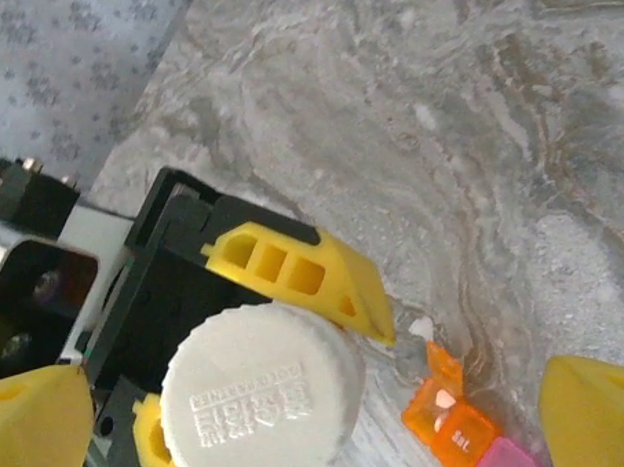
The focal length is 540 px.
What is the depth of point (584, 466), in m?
0.080
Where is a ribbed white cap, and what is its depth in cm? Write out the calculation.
Pixel: (266, 382)
Endpoints: (176, 354), (338, 451)
Size in pixels = √((338 - 176)² + (451 - 354)²) = 189 px
Physical size ≈ 4.0 cm
Distance = focal length · physical size / size in pixels = 540 · 4.0 / 189 = 11.4 cm
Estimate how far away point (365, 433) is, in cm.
40.2
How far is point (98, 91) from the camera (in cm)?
77.6
